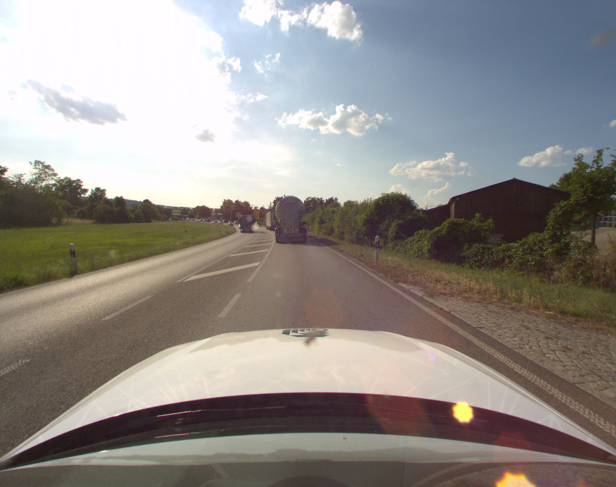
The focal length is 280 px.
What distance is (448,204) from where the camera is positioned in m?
45.9

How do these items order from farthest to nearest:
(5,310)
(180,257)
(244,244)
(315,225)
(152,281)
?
(315,225), (244,244), (180,257), (152,281), (5,310)

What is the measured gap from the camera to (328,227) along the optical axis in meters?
33.0

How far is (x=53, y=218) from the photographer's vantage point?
59718 mm

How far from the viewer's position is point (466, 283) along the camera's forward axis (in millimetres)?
6424

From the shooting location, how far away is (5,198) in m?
49.5

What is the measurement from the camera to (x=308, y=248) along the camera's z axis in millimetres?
17320

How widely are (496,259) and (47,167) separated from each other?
79962 millimetres

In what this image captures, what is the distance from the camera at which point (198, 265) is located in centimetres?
1063

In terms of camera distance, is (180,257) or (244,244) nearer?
(180,257)

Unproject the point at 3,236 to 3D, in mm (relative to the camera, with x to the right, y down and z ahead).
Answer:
(-34787, -839, 31227)

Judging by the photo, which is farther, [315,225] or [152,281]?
[315,225]

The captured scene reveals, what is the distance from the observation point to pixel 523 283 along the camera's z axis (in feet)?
24.0

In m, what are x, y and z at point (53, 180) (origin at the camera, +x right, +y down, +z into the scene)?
(-54.66, -13.45, 58.10)

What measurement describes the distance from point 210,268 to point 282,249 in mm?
7418

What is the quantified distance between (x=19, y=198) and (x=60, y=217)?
14.4m

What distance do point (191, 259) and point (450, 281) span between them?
34.9 feet

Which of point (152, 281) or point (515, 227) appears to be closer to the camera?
point (152, 281)

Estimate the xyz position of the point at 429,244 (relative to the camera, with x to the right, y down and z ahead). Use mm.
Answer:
(4882, 30, 11446)

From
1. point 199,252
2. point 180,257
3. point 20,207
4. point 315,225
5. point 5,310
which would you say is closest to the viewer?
point 5,310

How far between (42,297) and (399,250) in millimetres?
13760

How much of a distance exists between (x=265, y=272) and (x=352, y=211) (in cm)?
1404

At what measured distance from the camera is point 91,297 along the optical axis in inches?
239
